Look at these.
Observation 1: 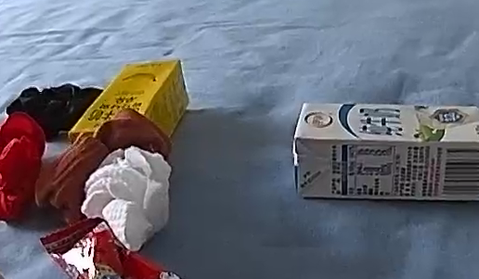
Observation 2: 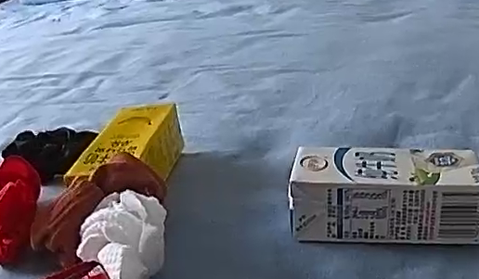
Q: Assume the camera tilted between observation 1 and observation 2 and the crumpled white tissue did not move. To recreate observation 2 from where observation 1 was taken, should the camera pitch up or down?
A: Up.
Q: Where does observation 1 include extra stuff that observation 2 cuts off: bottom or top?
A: Bottom.
